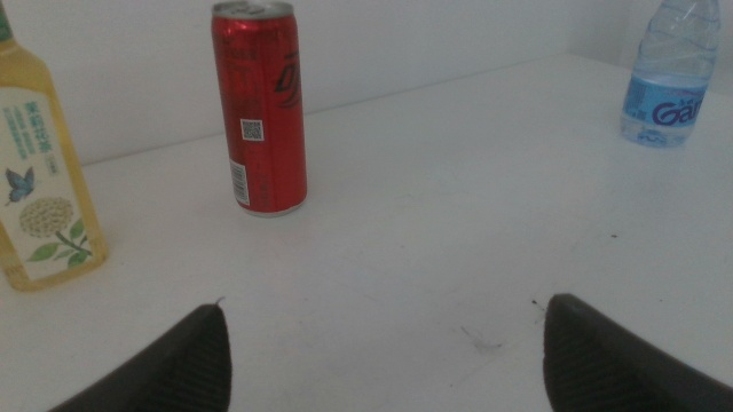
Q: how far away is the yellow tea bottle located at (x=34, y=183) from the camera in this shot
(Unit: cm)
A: 29.8 cm.
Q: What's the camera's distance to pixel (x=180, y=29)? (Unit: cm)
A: 48.2 cm.
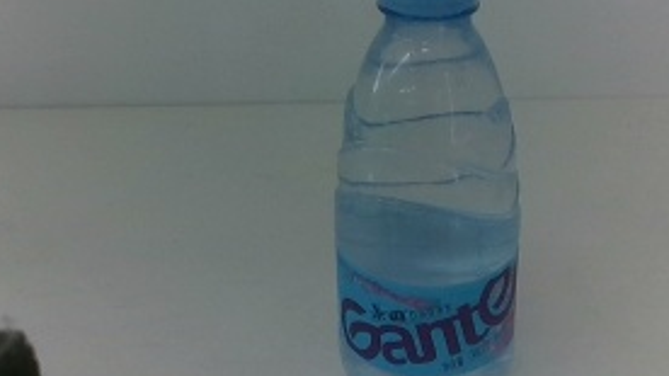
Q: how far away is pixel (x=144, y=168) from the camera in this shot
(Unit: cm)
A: 58.5 cm.
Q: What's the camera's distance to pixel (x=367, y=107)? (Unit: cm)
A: 35.8 cm.
